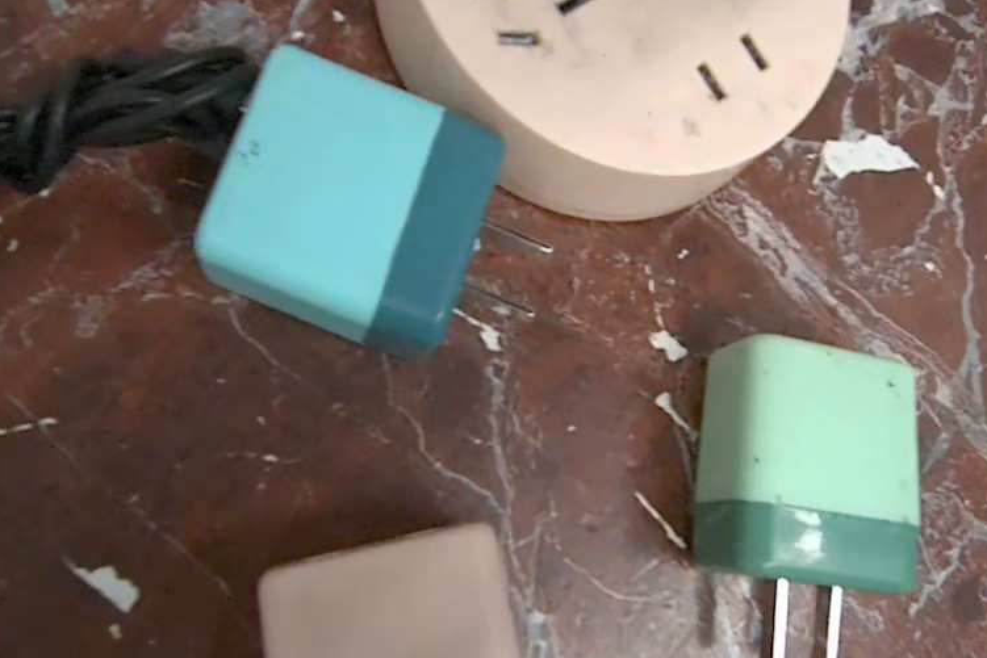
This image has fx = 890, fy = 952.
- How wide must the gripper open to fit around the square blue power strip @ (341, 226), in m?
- 0.044 m
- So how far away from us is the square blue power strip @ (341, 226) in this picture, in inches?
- 6.0 in
